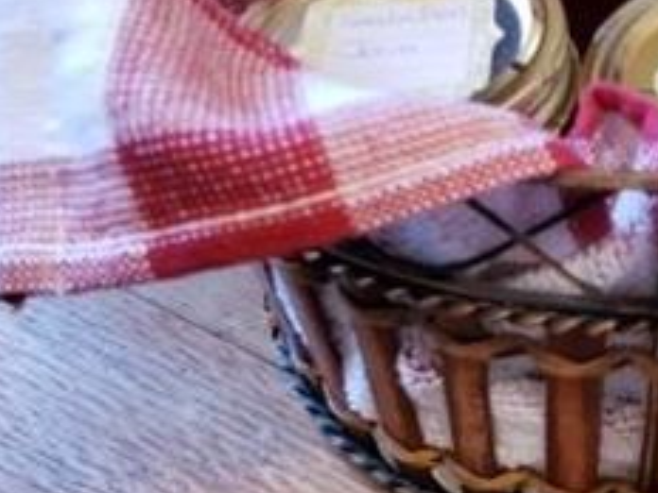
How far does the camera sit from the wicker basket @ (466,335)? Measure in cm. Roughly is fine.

55 centimeters or so.

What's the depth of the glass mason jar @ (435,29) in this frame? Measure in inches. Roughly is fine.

Around 24 inches.

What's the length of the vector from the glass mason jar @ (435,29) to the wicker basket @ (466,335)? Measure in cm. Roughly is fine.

They're about 9 centimeters apart.

